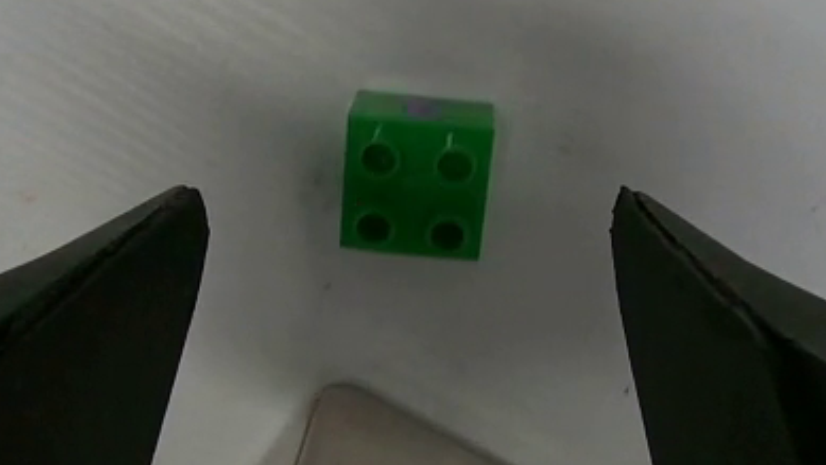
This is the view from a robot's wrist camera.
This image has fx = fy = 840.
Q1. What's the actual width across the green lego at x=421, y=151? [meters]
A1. 0.030 m.

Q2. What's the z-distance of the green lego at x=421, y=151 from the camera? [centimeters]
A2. 17.6 cm.

